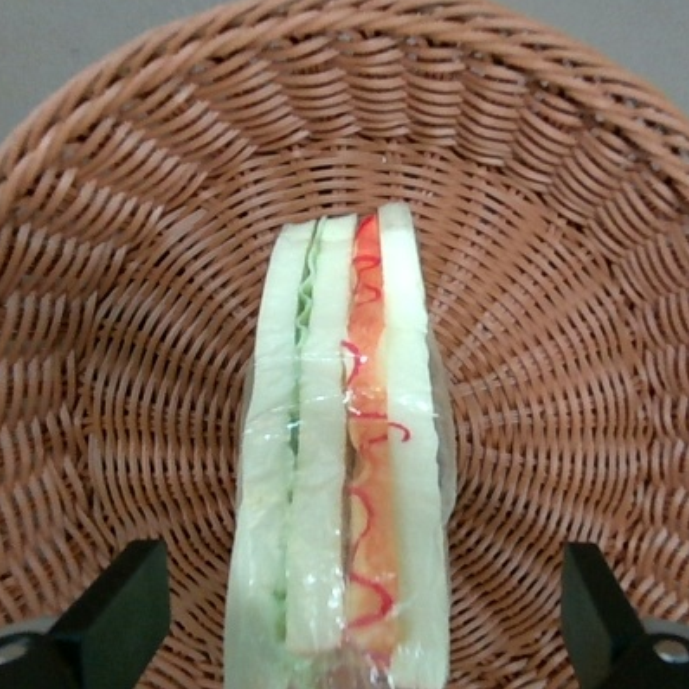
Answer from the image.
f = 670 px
Query: In the hand cam, gripper up or down to aim squarely at the basket at pixel [641, 350]?
Result: up
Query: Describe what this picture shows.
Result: A wrapped sandwich with green and orange-red layers lies in a round brown woven basket, with two dark gripper fingers at the lower edges of the view.
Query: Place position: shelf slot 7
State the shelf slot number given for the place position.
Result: Slot 7
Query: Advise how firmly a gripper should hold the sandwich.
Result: Gently, to avoid squashing it
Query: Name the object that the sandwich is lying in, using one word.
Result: Basket
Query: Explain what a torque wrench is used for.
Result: It tightens a nut or bolt to a specific torque.
